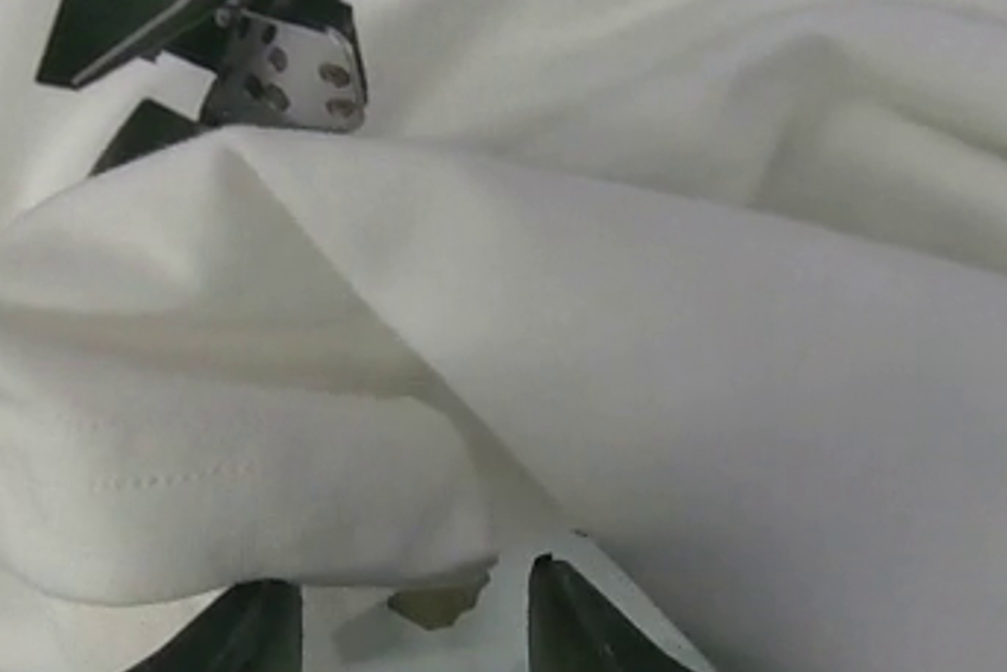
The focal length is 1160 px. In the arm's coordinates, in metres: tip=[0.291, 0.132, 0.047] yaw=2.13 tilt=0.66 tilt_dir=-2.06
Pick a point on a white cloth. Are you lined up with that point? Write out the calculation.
White cloth: pixel (923, 371)
Where the gripper would land if lowered vertically: (428, 571)
Error right in the image ≈ 0.058 m
Error up in the image ≈ 0.034 m
Image right, in the arm's axes = (cos(yaw), sin(yaw)) = (cos(2.13), sin(2.13)) = (-0.531, 0.848)
Image up, in the arm's axes = (-sin(yaw), cos(yaw)) = (-0.848, -0.531)
Move = error right * image right + error up * image up = 0.058 * (-0.531, 0.848) + 0.034 * (-0.848, -0.531) = (-0.060, 0.031) m
New position = tip + move = (0.291, 0.132) + (-0.060, 0.031) = (0.231, 0.163) m
Distance to move = sqrt((-0.060)^2 + 0.031^2) = 0.068 m
Lined up (within 0.02 m)? 0.068 >= 0.02, so no
